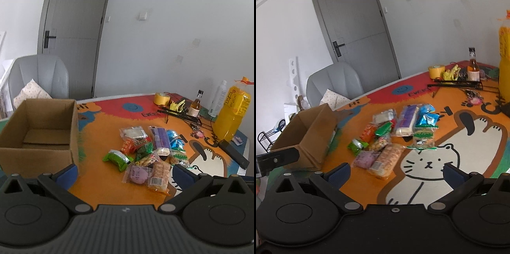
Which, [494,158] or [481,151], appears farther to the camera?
[481,151]

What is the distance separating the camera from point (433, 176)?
252 millimetres

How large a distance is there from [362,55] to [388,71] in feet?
1.567

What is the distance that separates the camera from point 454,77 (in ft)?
1.699

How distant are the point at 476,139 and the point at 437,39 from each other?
104.1 centimetres

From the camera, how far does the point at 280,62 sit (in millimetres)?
1487

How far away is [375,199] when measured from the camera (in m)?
0.250

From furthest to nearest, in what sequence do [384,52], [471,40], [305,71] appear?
1. [384,52]
2. [305,71]
3. [471,40]

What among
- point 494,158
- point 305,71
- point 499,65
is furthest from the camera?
point 305,71

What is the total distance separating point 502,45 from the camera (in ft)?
0.886

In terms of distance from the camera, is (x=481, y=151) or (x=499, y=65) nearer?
(x=481, y=151)

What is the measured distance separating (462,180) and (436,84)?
507 mm

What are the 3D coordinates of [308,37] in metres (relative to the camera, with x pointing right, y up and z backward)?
(-1.018, 1.182, -1.483)

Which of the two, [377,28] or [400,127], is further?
[377,28]

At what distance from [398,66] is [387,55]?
0.247 metres

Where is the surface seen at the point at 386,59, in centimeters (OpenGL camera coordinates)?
(3.8, 98.2, -199.0)

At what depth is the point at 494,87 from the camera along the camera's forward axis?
0.413m

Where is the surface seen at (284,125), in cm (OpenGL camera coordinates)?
(-140.0, 2.8, -173.3)

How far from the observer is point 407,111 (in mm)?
394

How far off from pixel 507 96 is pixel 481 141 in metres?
0.223

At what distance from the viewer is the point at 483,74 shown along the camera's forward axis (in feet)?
1.576

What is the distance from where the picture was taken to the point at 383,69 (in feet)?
6.758

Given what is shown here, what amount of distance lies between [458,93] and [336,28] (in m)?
1.858
